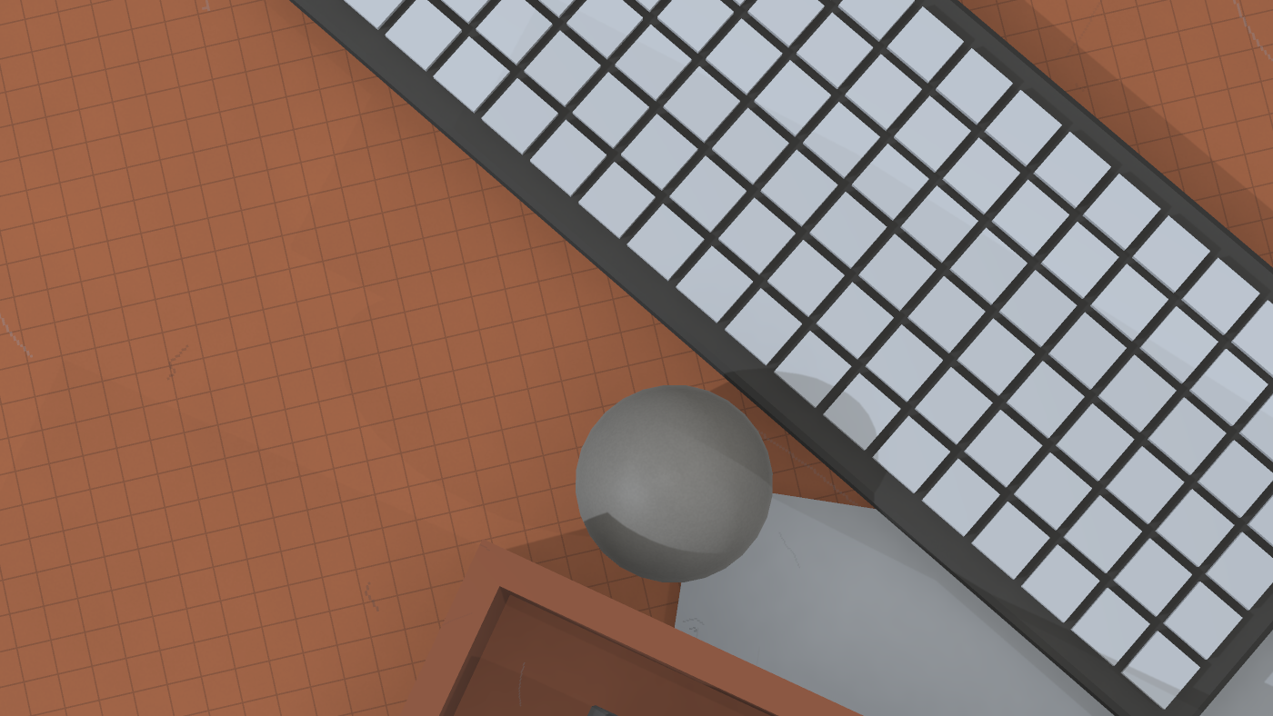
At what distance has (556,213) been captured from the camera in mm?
912

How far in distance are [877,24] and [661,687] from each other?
8.10 inches

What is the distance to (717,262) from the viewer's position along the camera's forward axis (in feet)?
2.98

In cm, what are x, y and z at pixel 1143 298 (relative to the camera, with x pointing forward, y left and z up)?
(90.7, -14.8, 1.7)

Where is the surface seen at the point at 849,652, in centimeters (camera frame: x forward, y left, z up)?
(91.2, -6.3, -8.7)

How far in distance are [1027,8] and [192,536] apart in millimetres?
296

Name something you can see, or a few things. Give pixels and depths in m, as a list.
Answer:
- ball (674, 483): 0.861 m

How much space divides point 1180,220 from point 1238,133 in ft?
0.13

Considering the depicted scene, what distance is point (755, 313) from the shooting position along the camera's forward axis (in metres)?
0.91

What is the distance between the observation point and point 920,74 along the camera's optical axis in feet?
3.00

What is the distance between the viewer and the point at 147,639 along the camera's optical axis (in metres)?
0.92

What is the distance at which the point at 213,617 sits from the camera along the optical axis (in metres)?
0.92

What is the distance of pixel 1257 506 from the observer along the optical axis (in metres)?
0.90

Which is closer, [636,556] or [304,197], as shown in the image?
[636,556]

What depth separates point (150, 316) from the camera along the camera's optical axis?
0.93m

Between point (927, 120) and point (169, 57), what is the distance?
22.8 cm
